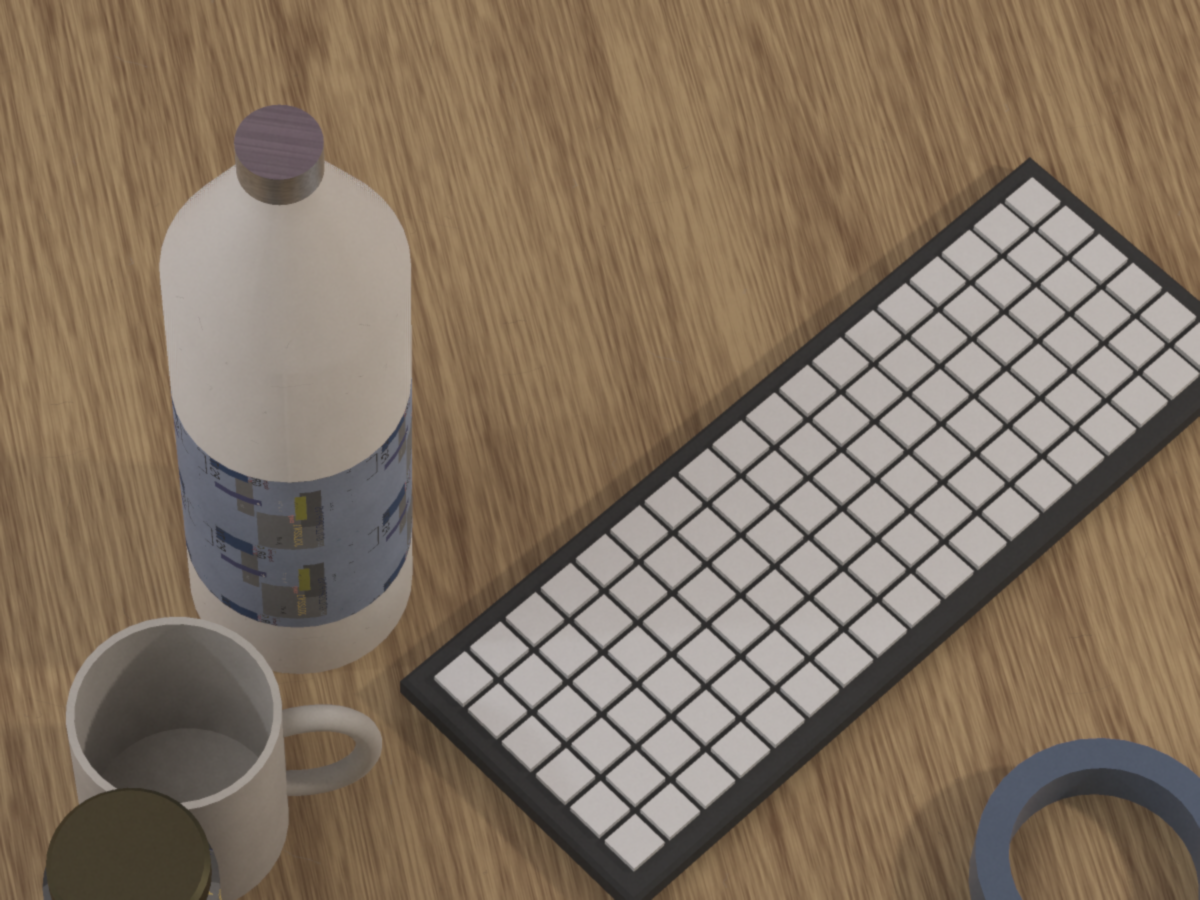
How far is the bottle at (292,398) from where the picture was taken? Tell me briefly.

The depth is 1.54 m.

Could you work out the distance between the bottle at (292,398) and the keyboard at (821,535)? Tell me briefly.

~0.29 m

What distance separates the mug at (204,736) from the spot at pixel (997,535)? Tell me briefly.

They're about 0.32 m apart.

